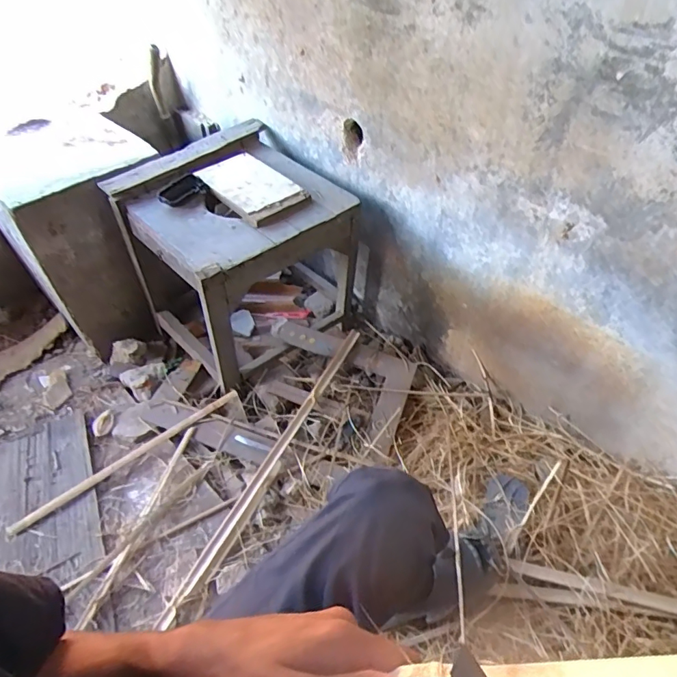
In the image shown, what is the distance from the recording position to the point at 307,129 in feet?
4.065

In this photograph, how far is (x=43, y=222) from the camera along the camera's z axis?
3.628 feet

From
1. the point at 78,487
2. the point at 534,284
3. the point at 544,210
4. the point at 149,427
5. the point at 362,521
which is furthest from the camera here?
the point at 149,427

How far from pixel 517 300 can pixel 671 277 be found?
0.289 metres

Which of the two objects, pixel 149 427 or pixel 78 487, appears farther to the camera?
pixel 149 427

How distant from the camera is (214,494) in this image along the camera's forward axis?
1.069m

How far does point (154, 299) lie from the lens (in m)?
1.348

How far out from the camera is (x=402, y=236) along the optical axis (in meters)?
1.157

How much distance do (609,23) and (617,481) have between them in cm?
83.8

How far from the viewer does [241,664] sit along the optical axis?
0.291 m

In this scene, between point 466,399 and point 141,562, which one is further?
point 466,399

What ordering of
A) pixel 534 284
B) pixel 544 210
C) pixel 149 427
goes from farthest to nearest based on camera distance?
pixel 149 427 → pixel 534 284 → pixel 544 210

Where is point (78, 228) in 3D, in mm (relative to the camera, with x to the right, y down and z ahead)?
(-617, -261, 1142)

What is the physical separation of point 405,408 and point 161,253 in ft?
2.252

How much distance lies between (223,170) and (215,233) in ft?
0.705

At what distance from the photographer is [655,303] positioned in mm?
807

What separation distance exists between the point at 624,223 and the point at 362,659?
0.768 metres

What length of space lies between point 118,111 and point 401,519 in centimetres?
154.5

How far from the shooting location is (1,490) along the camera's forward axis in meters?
1.077

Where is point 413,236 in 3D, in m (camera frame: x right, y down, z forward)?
(0.177, -0.241, 1.134)

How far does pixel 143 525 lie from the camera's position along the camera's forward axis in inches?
39.73

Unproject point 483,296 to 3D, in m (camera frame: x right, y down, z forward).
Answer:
(0.325, -0.094, 1.073)

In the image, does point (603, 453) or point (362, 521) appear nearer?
point (362, 521)
